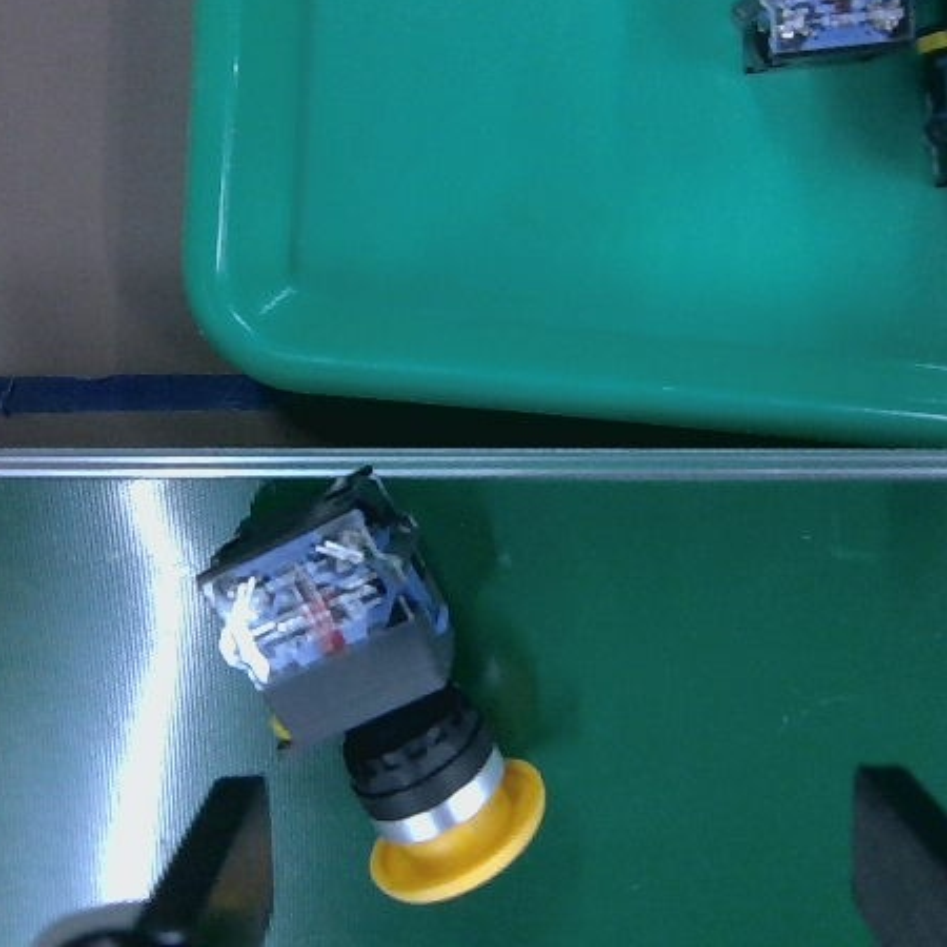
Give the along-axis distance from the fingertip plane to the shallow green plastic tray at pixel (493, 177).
10.8 centimetres

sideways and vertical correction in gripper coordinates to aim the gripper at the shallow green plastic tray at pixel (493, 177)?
0.9 centimetres left, then 11.5 centimetres up

